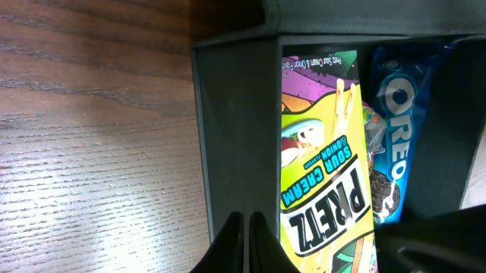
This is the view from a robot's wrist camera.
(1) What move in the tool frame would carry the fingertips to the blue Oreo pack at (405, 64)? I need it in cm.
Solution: Move the gripper 12.7 cm right, 3.9 cm up and 12.7 cm forward.
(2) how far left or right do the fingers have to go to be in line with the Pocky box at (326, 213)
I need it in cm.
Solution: Around 4.9 cm right.
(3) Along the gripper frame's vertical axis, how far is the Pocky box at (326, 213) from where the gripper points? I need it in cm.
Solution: The gripper's vertical error to the Pocky box at (326, 213), expressed in its own frame, is 3.2 cm down.
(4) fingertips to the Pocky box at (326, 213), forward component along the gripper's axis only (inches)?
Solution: The Pocky box at (326, 213): 1.6 in.
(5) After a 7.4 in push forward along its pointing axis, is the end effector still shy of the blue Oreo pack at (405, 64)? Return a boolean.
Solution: False
